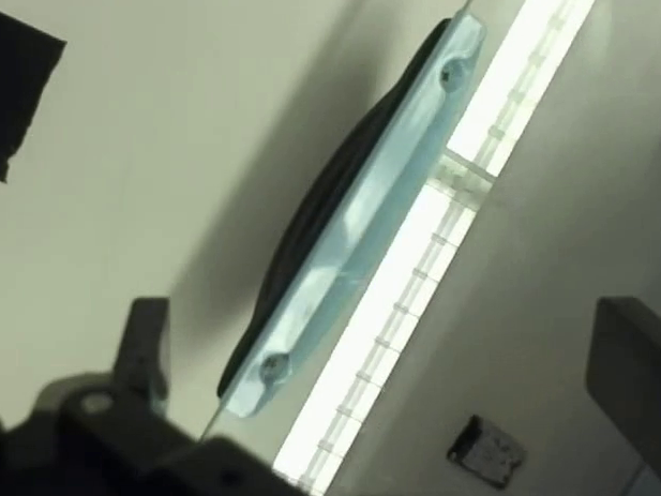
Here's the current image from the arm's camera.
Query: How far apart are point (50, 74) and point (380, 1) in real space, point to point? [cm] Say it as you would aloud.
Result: twelve centimetres
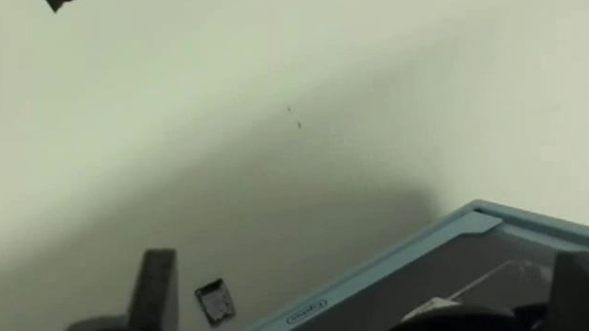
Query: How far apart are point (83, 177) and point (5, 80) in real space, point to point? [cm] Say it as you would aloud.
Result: seven centimetres
